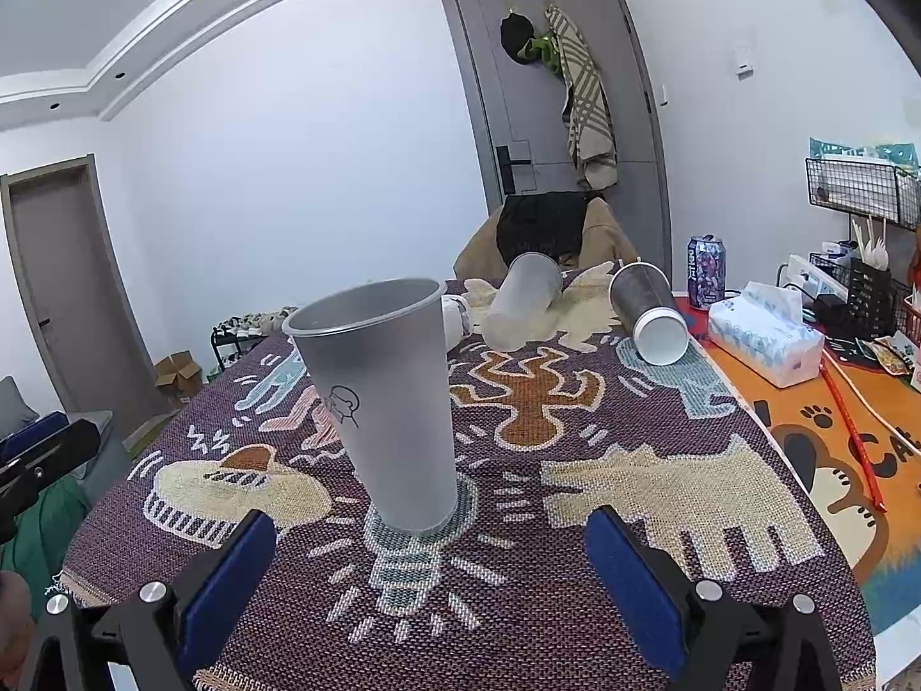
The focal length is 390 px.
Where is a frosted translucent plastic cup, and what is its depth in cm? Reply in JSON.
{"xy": [370, 343], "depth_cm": 17.1}
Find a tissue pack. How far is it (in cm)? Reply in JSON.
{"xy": [757, 326], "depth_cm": 31.6}
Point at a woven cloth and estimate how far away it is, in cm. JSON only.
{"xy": [473, 652], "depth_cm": 17.0}
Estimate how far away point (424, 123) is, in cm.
153.0
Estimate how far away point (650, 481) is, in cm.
24.1
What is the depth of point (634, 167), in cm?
143.0
